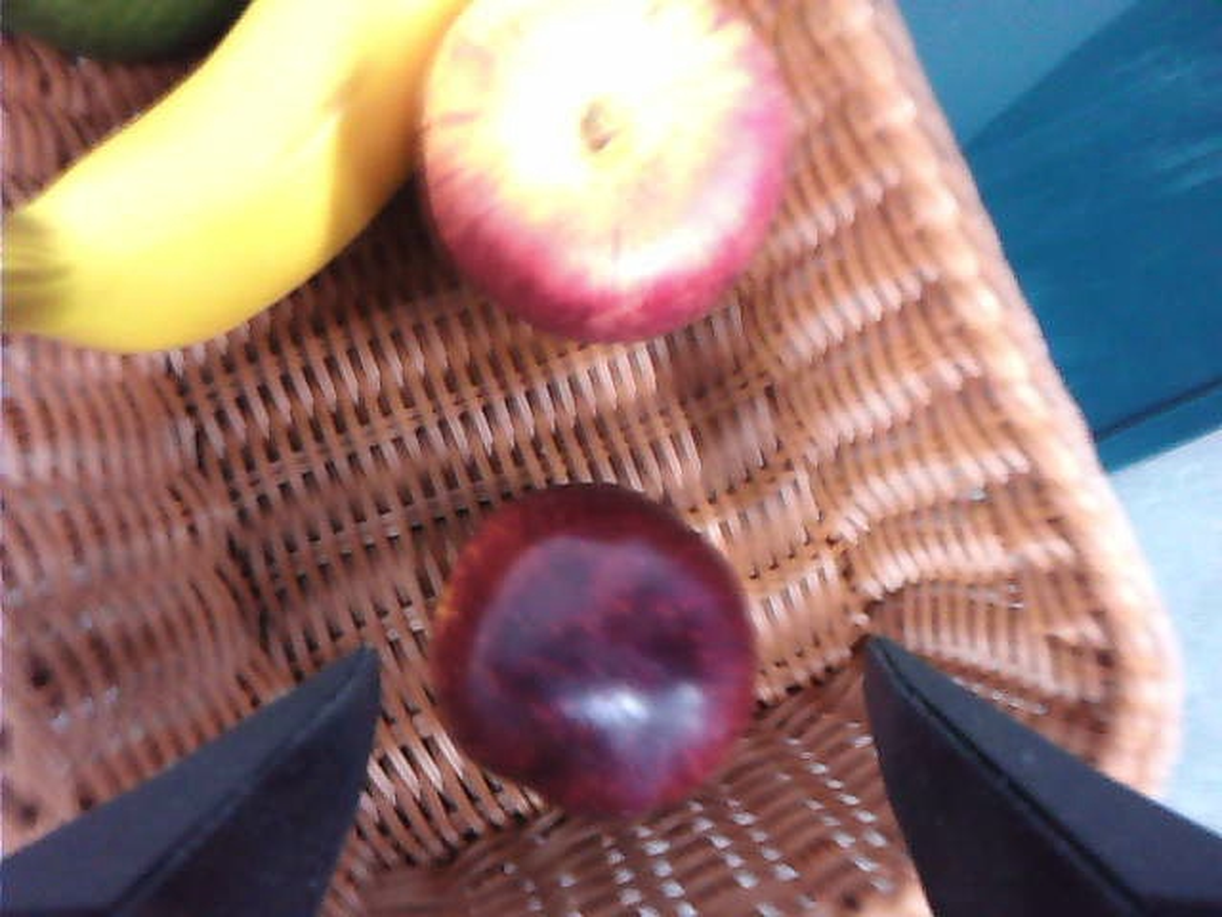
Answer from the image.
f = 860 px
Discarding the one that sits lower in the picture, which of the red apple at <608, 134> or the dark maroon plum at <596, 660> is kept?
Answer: The red apple
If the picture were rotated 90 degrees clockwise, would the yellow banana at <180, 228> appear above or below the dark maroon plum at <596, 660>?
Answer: Above
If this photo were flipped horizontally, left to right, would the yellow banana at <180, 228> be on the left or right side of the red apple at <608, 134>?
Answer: Right
